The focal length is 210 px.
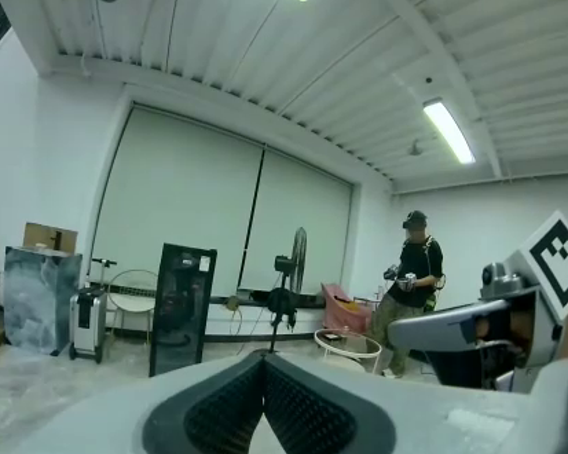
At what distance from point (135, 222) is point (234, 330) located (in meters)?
1.71

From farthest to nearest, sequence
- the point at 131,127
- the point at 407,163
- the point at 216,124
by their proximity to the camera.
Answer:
the point at 407,163 → the point at 216,124 → the point at 131,127

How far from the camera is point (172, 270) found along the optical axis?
4.210ft

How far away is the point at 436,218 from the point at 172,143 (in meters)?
4.14

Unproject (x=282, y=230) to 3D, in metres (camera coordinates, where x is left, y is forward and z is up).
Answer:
(0.018, 2.937, -0.046)

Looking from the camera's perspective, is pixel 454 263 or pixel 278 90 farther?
pixel 454 263

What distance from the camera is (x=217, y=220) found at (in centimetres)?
248.3

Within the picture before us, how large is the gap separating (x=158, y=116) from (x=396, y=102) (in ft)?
9.05

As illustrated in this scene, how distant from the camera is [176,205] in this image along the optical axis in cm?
223.3

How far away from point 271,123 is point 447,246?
3272mm

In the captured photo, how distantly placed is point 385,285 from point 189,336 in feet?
11.58

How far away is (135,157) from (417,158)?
12.722 feet

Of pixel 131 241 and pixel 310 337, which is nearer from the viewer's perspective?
pixel 131 241

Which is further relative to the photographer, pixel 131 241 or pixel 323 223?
pixel 323 223

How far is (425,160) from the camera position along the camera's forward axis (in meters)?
2.93

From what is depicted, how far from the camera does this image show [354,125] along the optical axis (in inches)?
104.22

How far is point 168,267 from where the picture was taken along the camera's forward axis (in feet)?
4.17

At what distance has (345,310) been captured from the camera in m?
2.45

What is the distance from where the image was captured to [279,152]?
9.807 ft

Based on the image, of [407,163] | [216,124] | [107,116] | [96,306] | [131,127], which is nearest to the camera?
[96,306]

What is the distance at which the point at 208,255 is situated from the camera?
142.0cm

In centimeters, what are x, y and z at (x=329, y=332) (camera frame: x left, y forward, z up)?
(-46.3, 186.8, -102.1)

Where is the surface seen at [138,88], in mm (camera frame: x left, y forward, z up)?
(1619, 1856, 1662)
